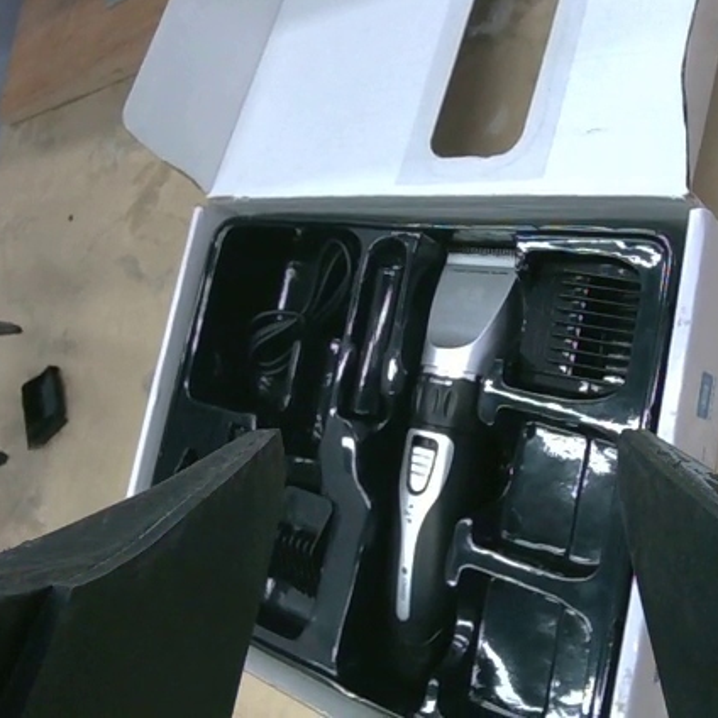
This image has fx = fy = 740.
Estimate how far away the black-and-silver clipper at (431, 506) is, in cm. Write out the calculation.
True span ≈ 17.0 cm
Opposite edges: (398, 662), (487, 252)
Span in pixels = sqrt((487 - 398)^2 + (662 - 252)^2) = 420 px
Distance from the camera = focal length * true span / span in pixels = 740 * 17.0 / 420 = 30.0 cm
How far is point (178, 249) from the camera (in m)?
0.502
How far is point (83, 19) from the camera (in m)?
0.635
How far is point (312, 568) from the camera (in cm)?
31.4
